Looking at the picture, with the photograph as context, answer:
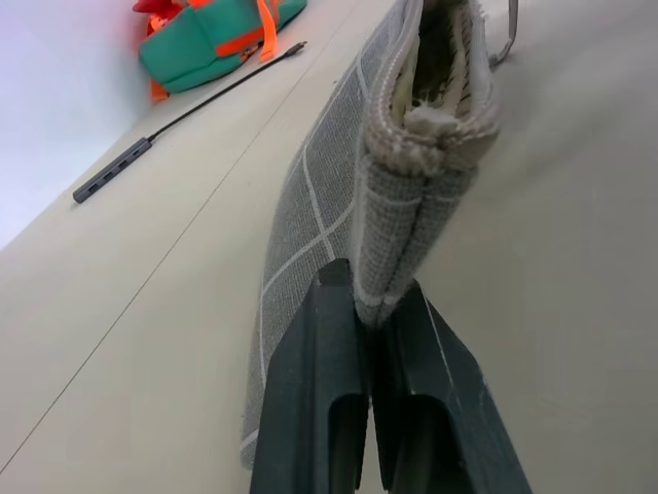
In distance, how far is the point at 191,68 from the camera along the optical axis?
22.73 inches

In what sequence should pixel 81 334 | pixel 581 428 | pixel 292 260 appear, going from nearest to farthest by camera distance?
pixel 581 428
pixel 292 260
pixel 81 334

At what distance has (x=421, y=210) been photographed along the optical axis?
5.6cm

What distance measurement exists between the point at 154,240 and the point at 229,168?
8.5cm

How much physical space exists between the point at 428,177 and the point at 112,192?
487mm

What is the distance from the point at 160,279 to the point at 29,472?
0.395ft

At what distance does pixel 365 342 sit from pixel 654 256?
106 millimetres

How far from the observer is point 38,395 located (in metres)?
0.245

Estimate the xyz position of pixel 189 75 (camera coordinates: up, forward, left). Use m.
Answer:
(0.253, 0.590, 0.200)

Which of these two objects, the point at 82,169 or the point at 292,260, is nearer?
the point at 292,260

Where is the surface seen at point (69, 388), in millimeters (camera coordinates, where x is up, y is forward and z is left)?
(-82, 235, 151)

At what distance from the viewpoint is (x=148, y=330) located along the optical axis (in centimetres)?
23.4

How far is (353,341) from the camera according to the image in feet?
0.207

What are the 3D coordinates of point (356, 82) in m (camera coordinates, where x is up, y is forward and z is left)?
(0.050, 0.123, -0.009)

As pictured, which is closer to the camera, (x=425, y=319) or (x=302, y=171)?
(x=425, y=319)

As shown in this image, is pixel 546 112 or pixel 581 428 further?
pixel 546 112

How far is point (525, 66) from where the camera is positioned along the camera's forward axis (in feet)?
0.734

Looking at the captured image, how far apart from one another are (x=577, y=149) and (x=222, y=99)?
438 mm

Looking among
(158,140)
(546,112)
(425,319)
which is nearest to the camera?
(425,319)

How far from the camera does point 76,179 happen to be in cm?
58.8

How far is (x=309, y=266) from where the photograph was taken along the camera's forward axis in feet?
0.392

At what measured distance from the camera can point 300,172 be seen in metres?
0.140

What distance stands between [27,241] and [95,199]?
4.32 inches
